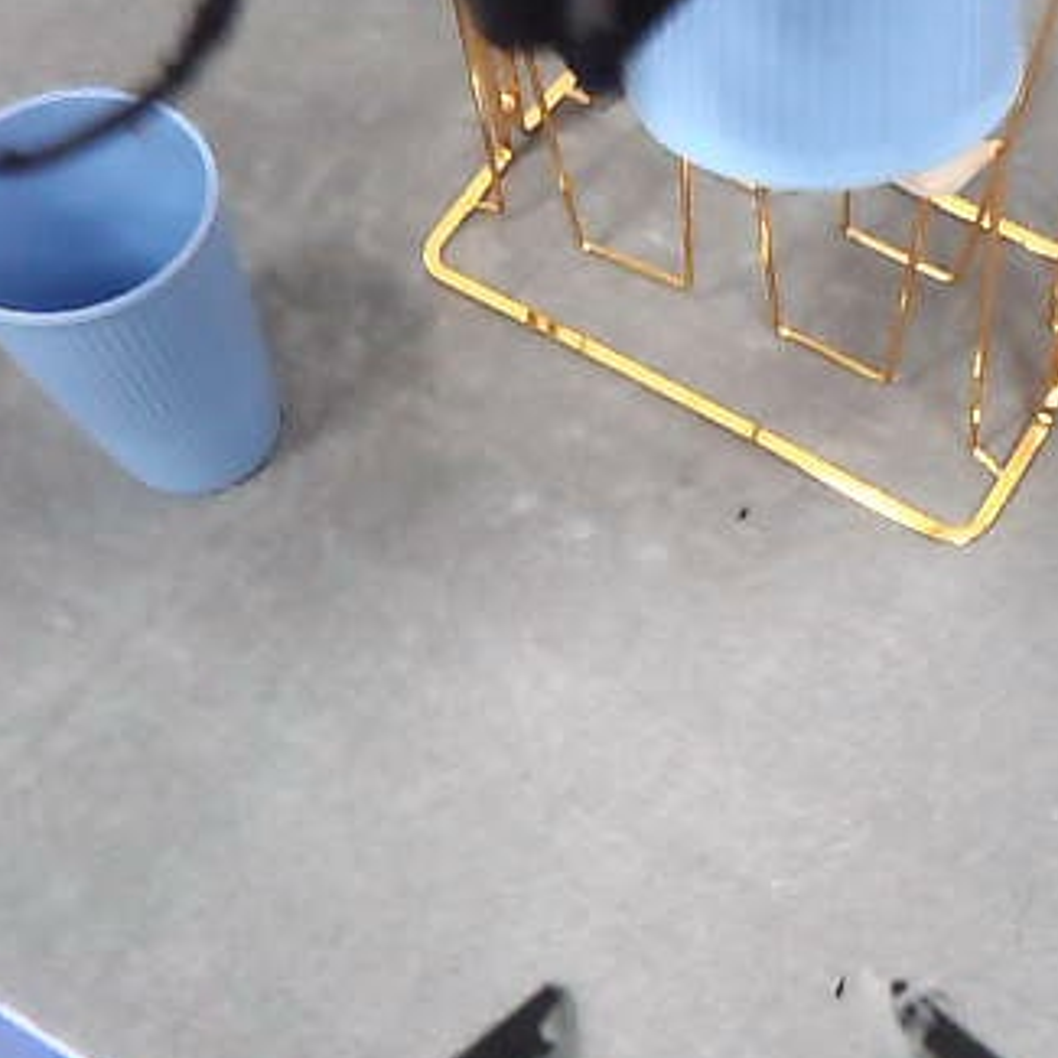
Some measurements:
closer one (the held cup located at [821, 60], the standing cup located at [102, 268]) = the held cup
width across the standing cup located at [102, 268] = 70 mm
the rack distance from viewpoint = 488 mm
